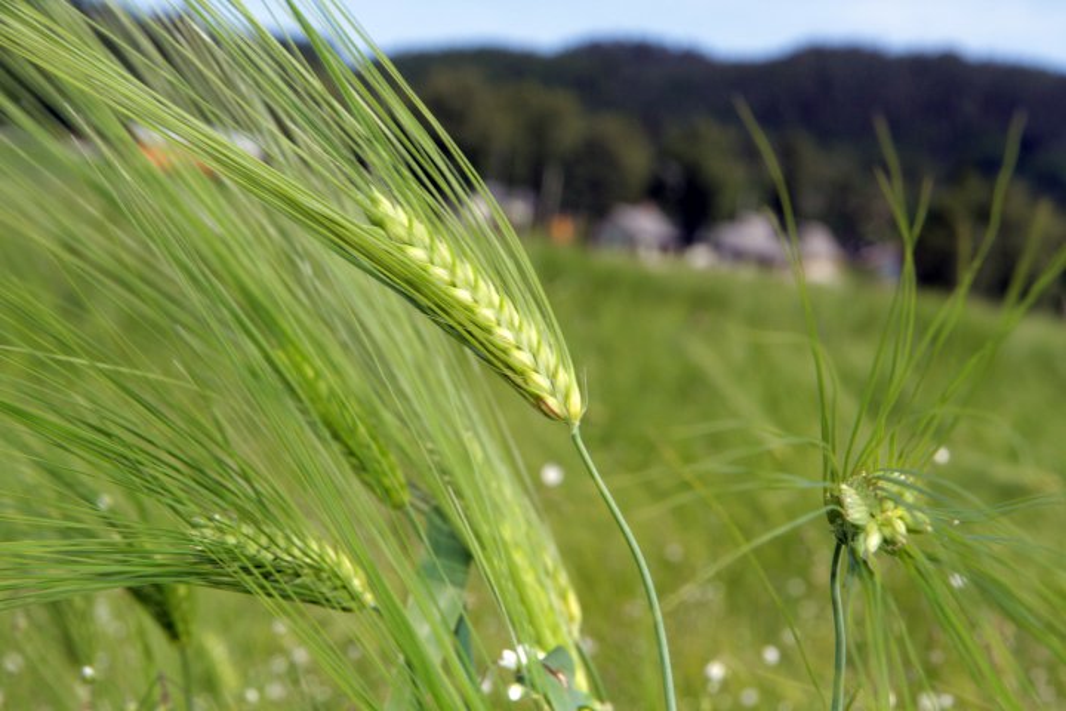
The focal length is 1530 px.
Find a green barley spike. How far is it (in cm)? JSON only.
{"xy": [280, 565], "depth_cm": 41.1}
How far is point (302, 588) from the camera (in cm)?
42.1
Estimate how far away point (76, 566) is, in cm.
39.9
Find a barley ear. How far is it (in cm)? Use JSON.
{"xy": [478, 311], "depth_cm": 39.5}
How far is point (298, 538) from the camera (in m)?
0.409
